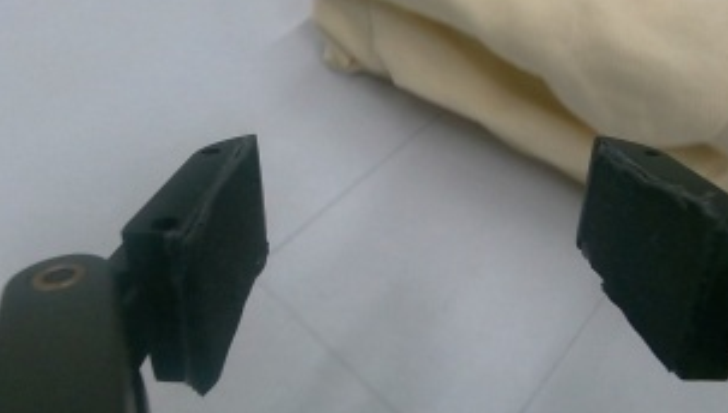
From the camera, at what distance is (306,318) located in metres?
0.166

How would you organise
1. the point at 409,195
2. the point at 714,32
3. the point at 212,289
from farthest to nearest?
the point at 409,195, the point at 714,32, the point at 212,289

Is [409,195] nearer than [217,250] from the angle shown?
No

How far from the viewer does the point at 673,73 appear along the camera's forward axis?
14.1 centimetres

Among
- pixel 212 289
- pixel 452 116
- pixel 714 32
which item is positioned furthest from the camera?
pixel 452 116

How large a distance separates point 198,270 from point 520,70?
141 millimetres

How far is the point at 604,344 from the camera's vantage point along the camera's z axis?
0.168m

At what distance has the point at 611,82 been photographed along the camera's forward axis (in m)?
0.150

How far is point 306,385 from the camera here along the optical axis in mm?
155

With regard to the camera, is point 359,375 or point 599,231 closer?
point 599,231

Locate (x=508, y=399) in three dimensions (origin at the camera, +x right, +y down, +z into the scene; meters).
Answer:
(0.045, 0.060, 0.157)

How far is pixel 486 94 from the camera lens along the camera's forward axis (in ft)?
0.624

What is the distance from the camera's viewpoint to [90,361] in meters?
0.061

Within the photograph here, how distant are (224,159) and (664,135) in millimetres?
127

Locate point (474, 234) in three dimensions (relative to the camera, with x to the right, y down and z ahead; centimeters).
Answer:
(4.0, 1.0, 18.7)

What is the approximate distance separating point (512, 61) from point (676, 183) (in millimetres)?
89

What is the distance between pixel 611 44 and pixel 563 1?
1.9 centimetres

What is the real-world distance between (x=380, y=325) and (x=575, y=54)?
0.101m

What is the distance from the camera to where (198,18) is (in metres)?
0.234

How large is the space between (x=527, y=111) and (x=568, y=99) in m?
0.026

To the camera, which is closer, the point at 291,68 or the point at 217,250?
the point at 217,250

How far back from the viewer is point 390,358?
161 millimetres

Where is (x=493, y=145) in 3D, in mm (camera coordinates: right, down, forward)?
(53, -25, 209)
